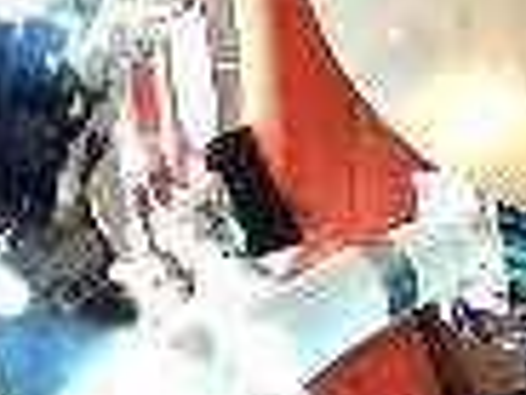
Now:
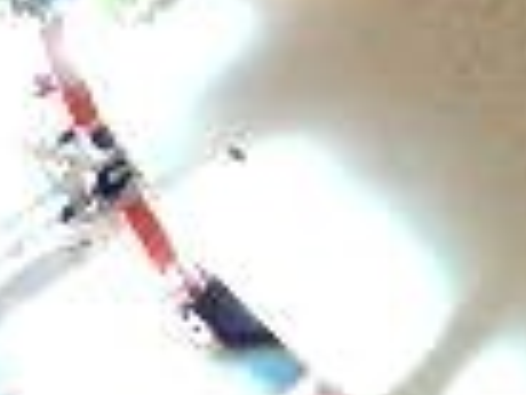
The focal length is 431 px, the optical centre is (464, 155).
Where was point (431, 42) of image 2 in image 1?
out of view
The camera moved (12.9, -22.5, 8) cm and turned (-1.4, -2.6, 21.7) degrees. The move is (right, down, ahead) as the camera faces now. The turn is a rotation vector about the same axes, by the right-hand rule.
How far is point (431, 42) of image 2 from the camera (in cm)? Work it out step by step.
In image 1: out of view, so can't triangulate
Estimated depth: about 10.2 cm
